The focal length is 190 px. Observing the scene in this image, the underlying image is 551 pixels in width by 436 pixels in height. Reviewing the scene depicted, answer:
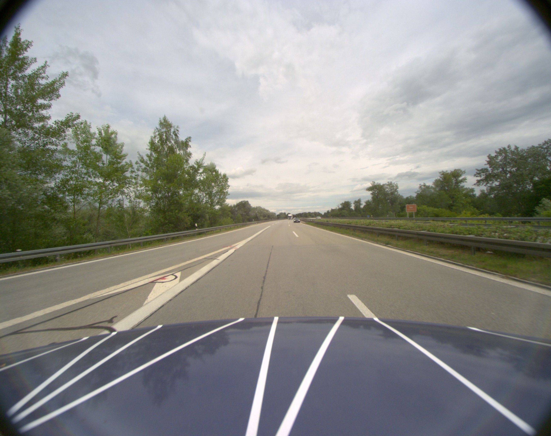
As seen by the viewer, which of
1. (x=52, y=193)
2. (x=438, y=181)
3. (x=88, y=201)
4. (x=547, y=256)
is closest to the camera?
(x=547, y=256)

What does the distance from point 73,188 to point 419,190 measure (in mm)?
92121

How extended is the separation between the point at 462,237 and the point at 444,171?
302ft

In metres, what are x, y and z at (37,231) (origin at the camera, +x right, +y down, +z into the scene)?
(-12.05, 0.56, 9.76)

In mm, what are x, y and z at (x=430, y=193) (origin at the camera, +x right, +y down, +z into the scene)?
(58303, -10055, 73266)

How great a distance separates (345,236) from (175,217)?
1506 cm

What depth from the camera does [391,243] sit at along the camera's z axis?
388 inches

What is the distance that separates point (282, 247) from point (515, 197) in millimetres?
61415

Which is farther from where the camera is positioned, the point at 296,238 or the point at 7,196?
the point at 296,238

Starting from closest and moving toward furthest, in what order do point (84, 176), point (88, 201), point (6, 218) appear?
point (6, 218) < point (88, 201) < point (84, 176)

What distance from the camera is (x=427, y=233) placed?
847 centimetres

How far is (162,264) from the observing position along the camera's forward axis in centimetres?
747

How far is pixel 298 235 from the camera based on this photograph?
16.3 m

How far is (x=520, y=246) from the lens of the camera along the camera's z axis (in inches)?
196

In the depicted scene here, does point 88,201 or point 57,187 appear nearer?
point 57,187

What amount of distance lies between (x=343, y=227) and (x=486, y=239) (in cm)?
1399

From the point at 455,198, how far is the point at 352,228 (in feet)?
291

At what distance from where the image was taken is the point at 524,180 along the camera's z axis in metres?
39.8

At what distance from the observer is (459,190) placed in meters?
76.7

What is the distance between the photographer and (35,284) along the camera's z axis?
5709mm

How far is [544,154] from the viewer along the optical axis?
40.0 meters

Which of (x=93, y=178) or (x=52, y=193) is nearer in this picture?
(x=52, y=193)

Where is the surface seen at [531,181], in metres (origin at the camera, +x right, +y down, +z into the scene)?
(57.73, -8.84, 43.77)
